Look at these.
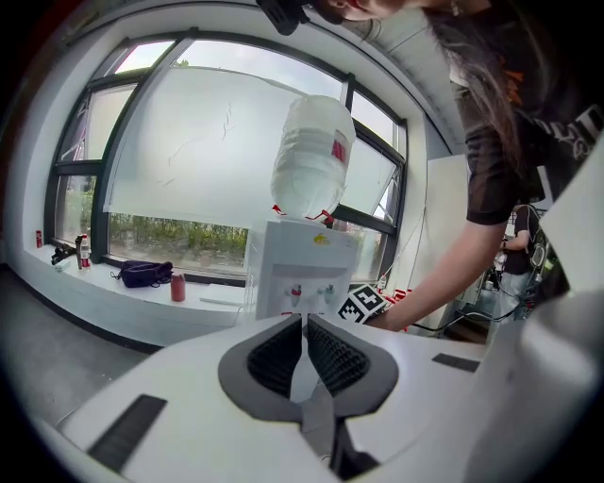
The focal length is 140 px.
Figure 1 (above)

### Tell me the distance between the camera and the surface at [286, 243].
approximately 13.3 in

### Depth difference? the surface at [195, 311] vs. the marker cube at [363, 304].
approximately 11.2 in

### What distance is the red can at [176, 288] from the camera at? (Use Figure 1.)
approximately 21.9 in

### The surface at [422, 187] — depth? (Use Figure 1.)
approximately 47.0 in

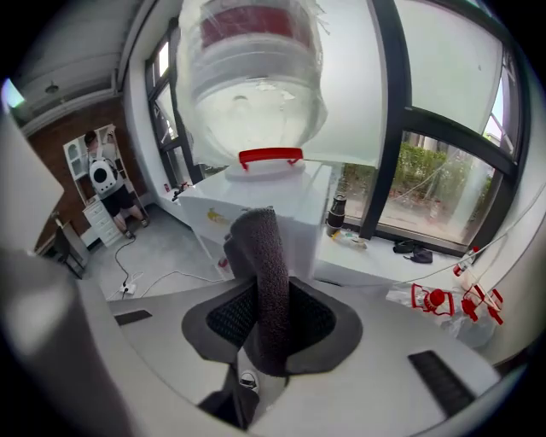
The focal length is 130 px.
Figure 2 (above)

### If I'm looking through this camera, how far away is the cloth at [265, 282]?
approximately 3.5 in

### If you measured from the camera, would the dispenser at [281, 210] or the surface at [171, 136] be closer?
the dispenser at [281, 210]

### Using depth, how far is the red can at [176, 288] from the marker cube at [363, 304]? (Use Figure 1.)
approximately 32.0 in

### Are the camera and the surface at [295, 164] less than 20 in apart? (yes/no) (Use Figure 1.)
yes

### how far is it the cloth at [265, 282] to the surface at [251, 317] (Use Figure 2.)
approximately 1.3 in

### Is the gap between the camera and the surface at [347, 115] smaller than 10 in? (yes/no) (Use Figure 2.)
no

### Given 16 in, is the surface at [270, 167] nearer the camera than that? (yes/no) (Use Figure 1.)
no

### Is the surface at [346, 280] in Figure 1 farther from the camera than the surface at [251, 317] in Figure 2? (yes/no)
yes

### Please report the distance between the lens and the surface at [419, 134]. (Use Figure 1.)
approximately 46.2 in

